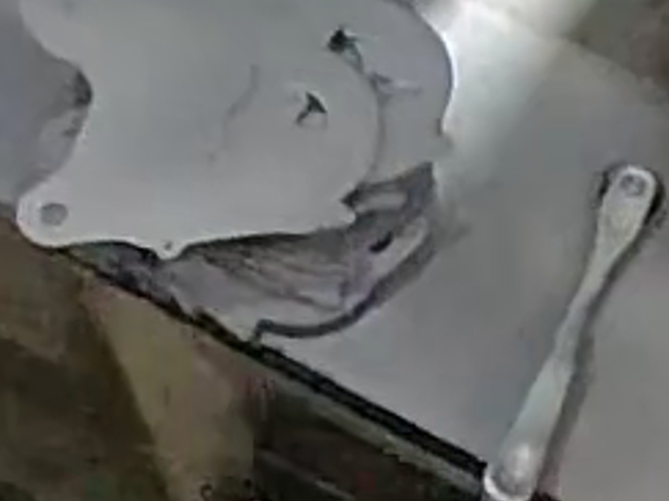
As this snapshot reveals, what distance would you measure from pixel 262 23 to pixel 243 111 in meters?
0.04

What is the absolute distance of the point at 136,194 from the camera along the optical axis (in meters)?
0.61

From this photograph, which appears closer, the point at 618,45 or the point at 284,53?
the point at 284,53

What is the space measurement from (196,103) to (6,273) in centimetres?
36.4

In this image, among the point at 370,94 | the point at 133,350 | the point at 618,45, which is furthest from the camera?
the point at 133,350

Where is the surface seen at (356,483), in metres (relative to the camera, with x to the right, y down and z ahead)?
(0.014, 0.147, 1.011)

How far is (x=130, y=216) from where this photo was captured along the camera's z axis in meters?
0.60

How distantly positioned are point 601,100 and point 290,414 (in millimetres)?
333

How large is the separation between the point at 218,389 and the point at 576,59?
1.164 ft

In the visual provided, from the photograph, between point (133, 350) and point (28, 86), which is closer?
point (28, 86)

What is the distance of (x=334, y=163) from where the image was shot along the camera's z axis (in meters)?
0.62

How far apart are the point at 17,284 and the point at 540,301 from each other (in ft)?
1.21

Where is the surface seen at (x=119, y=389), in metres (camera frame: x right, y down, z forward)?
(-0.137, 0.089, 1.025)

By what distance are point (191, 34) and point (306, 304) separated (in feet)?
0.40

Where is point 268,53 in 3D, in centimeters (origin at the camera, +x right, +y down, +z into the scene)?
(-2.7, -8.0, 65.6)

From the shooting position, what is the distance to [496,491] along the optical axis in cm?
59.5

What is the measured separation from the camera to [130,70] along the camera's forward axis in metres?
0.65

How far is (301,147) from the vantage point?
0.63 m

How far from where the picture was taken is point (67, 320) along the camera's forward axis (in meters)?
0.99

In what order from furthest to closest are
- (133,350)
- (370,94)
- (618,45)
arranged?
1. (133,350)
2. (618,45)
3. (370,94)

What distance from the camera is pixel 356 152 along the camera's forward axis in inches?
24.52

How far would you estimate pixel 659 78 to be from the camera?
2.419 ft
